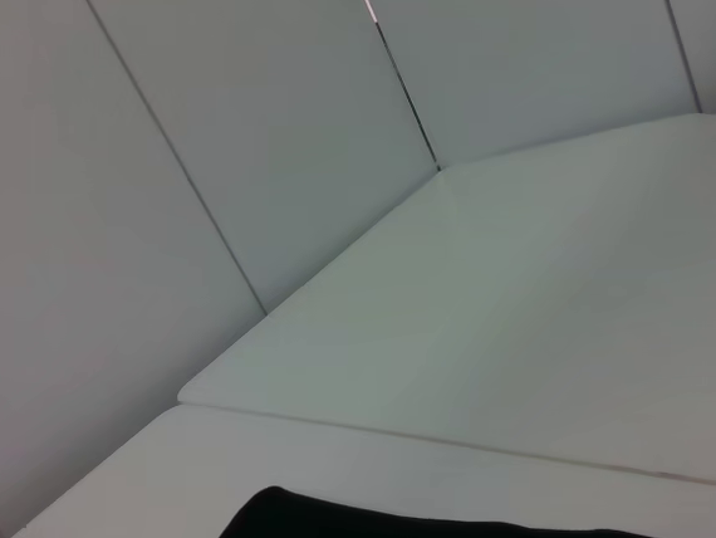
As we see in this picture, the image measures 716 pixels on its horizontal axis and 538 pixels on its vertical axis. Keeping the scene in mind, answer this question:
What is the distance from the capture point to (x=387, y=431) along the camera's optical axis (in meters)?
0.595

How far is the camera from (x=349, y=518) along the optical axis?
0.517 metres

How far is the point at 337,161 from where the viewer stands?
105.1 cm

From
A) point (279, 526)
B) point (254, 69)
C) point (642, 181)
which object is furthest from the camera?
point (254, 69)

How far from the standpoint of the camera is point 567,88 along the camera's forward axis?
0.974 metres

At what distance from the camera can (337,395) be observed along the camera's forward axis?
68.6cm

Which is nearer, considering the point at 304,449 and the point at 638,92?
the point at 304,449

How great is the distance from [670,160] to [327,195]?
436 mm

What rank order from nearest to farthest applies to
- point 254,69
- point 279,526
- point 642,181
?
point 279,526 → point 642,181 → point 254,69

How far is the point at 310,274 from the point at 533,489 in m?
0.601

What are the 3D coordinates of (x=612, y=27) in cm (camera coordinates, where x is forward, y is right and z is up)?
(89.6, 29.7, 28.2)

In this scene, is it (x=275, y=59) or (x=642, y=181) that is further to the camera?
(x=275, y=59)

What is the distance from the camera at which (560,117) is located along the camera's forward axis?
3.292 feet

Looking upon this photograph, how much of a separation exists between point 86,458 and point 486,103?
683 mm

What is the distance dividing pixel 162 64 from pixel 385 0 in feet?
1.120

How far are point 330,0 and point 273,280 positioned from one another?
388mm

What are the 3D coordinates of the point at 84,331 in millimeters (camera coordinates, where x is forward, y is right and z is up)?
(845, -302, -69)

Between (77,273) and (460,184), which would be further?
(460,184)

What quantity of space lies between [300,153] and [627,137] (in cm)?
41.1

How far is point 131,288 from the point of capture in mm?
876

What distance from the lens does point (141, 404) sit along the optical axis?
34.98 inches

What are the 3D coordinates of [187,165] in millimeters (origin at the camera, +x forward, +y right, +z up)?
(911, -204, 124)

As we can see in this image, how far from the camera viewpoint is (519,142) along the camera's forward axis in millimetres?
1067
